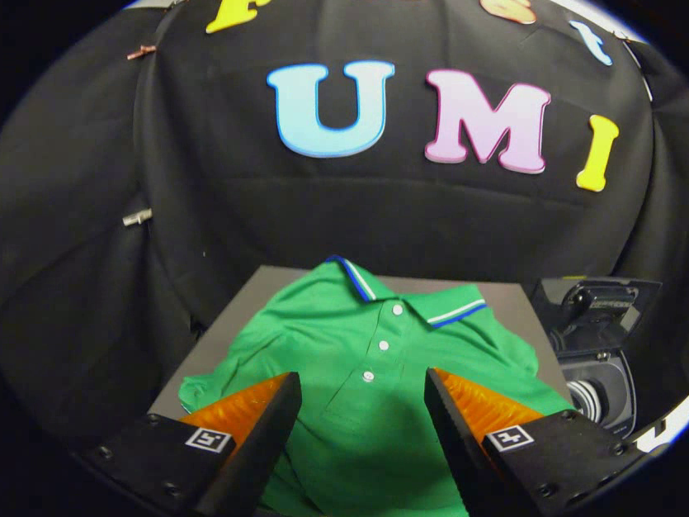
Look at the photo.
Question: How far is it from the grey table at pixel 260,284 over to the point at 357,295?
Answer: Between the grey table at pixel 260,284 and the point at 357,295, the distance is 6.3 in.

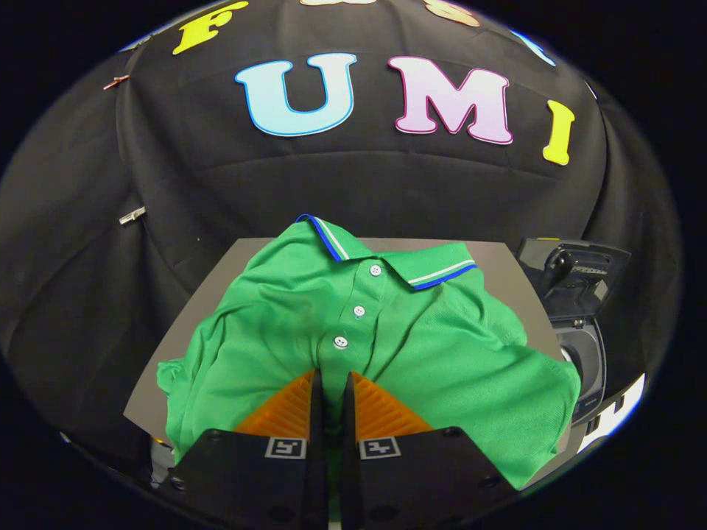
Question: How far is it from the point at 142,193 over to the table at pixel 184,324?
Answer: Between the point at 142,193 and the table at pixel 184,324, the distance is 29.1 in.

